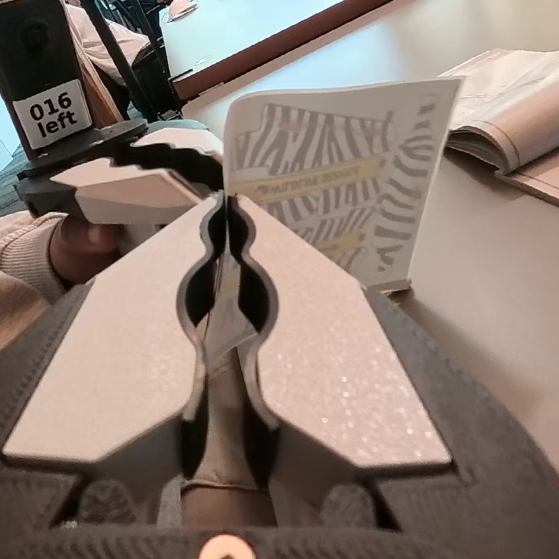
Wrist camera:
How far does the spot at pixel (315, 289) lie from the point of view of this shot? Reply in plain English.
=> Roughly 3.8 in.
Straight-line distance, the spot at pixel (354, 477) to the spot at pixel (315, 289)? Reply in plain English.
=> Around 1.5 in.
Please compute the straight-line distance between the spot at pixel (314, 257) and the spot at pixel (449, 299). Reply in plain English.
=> About 6.1 in, straight-line.
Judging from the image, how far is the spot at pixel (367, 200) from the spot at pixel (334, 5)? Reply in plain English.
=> Approximately 27.6 in.
